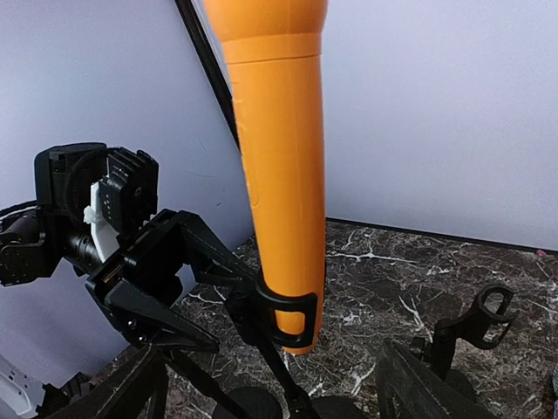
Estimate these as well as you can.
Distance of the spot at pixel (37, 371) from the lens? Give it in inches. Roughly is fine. about 19 inches
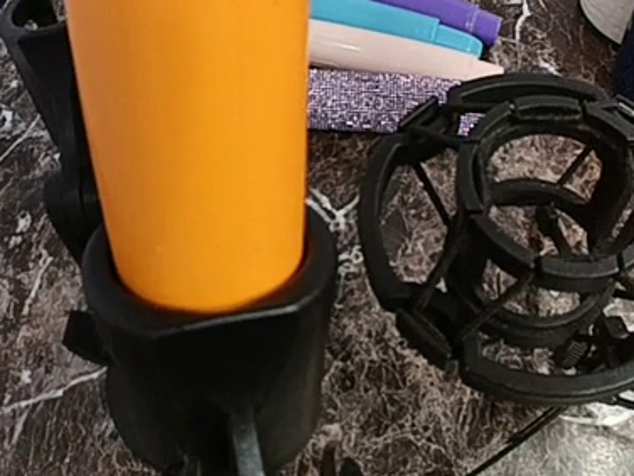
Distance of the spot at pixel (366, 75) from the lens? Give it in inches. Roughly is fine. about 14 inches
